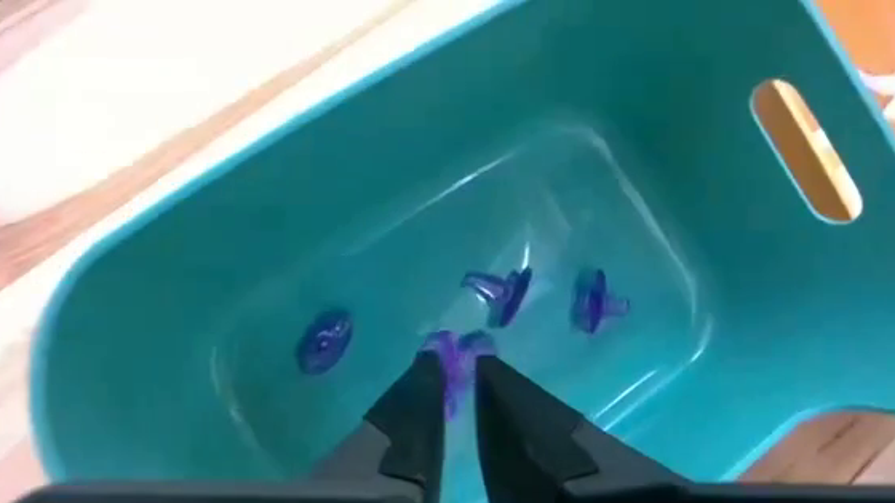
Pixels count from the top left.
The camera depth at the small purple trinket at (323, 344) is 176 mm.
In real life, the small purple trinket at (323, 344) is about 24 mm long.
The span of the small purple trinket at (323, 344) from edge to edge is 14 mm.
